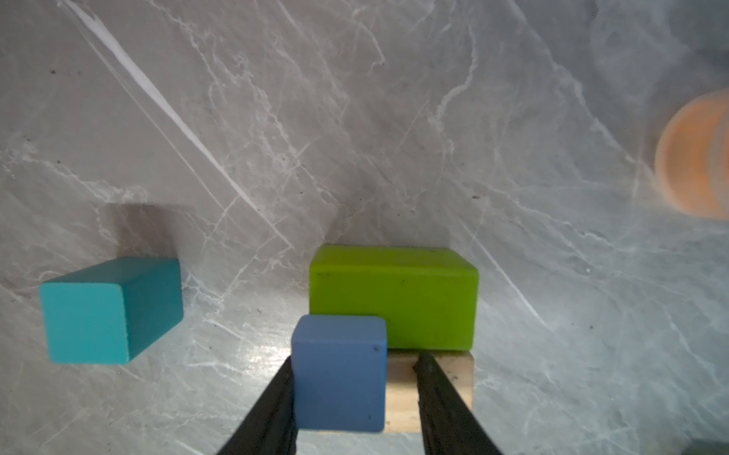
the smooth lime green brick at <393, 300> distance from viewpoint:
0.09 m
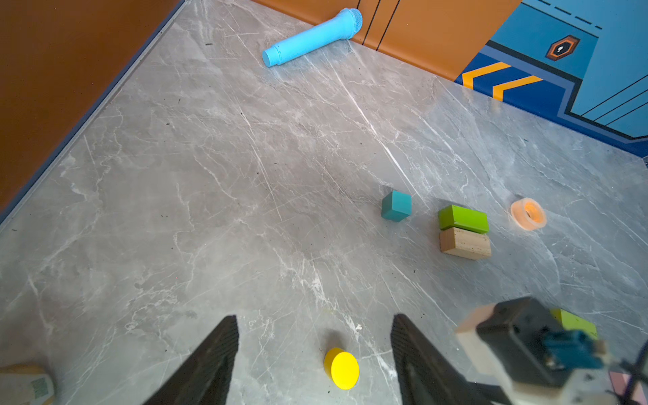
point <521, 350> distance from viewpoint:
0.12 m
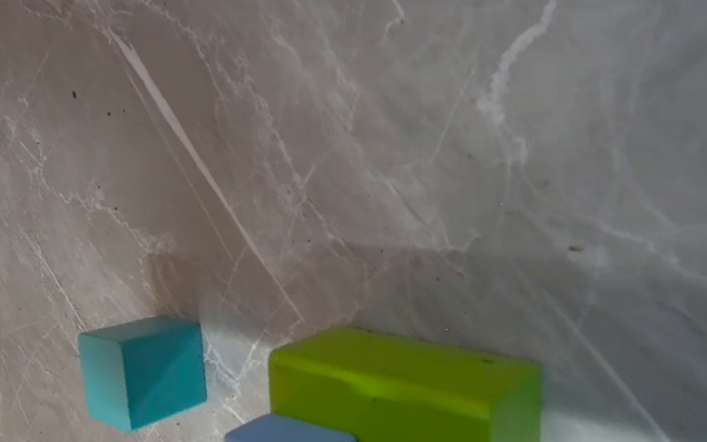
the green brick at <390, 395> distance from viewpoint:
0.11 m
